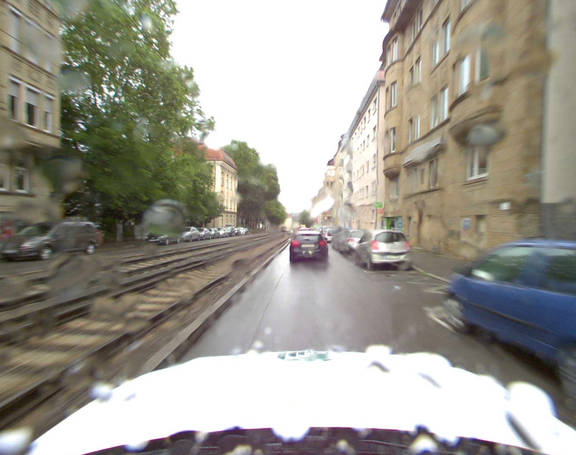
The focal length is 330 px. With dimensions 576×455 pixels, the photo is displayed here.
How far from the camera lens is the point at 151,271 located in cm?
1152

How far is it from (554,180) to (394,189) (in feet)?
52.4

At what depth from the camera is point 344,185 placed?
57.5 metres

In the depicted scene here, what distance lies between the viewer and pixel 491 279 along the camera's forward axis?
161 inches

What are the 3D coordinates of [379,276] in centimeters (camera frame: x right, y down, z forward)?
(299, 156, 1062)

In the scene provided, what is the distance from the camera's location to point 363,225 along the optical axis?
37.6 metres

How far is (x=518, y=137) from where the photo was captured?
10.3 m

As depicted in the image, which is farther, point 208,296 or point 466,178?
point 466,178

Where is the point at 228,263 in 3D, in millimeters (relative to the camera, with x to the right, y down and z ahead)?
(-2601, 1561, 14692)

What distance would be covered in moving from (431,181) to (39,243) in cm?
1932

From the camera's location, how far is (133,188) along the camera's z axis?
76.8 ft

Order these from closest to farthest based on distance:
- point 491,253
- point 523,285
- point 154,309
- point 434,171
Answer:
point 523,285, point 491,253, point 154,309, point 434,171

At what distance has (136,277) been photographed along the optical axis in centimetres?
922

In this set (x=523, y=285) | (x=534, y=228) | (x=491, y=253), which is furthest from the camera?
(x=534, y=228)

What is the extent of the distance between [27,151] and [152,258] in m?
11.5

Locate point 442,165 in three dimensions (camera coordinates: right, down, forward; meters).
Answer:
(7.67, -3.00, 15.98)

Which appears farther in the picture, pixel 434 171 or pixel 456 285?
pixel 434 171

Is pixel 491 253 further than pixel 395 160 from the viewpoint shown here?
No

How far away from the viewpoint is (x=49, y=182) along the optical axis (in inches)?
843

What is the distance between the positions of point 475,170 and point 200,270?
11.5m

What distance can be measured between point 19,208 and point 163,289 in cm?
1636

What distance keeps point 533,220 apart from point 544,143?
7.82ft

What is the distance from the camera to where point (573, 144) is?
32.3 feet
